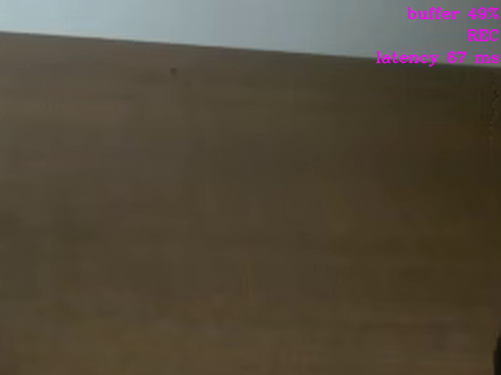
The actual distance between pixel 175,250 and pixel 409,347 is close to 4.8 inches.
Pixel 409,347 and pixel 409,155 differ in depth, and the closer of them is pixel 409,347.
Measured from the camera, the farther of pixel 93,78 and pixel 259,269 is pixel 93,78.
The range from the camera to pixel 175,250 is 15.6 inches.
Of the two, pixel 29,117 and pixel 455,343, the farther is pixel 29,117.
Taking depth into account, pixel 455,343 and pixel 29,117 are 11.4 inches apart.
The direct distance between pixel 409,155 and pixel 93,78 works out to 9.3 inches.
